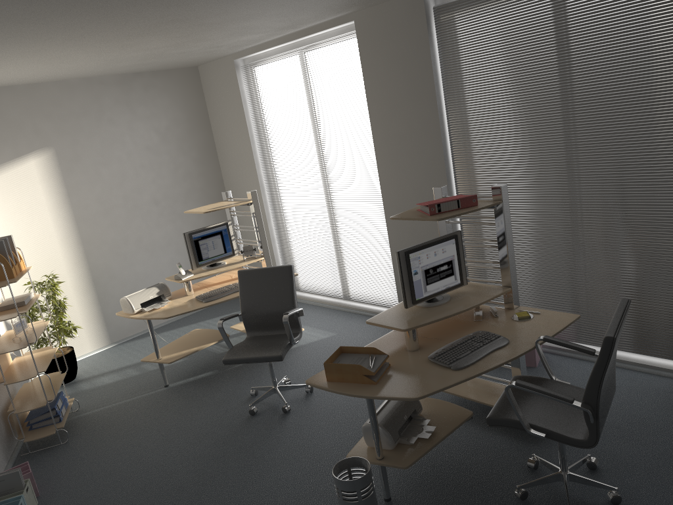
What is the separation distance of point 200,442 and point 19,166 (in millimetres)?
3639

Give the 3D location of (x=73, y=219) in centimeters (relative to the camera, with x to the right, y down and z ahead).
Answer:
(-290, -37, 641)

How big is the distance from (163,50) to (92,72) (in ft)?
3.67

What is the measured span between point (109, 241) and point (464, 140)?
4195 millimetres

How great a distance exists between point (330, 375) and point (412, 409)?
0.62 metres

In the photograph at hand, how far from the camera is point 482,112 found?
4653mm

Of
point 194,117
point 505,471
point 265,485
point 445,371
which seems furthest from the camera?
point 194,117

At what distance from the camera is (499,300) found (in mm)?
5078

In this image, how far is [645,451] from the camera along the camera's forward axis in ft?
11.1

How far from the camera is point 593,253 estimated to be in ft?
14.2

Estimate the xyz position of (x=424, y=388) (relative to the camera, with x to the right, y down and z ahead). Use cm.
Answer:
(46, 71, 305)

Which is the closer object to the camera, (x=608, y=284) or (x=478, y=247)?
(x=608, y=284)

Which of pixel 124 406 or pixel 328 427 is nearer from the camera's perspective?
pixel 328 427

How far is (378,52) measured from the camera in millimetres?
5159

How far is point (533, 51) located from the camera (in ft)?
13.8

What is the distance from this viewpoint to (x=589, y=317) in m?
4.51

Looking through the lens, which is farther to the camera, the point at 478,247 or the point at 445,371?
the point at 478,247

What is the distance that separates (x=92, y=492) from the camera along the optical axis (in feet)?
13.0

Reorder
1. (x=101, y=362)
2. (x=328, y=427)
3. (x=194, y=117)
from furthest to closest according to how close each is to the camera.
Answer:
(x=194, y=117)
(x=101, y=362)
(x=328, y=427)

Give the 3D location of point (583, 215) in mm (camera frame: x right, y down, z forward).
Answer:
(1824, -274, 4297)

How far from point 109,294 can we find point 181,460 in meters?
3.16

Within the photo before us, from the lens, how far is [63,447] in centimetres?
465

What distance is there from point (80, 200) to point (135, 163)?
0.78 m
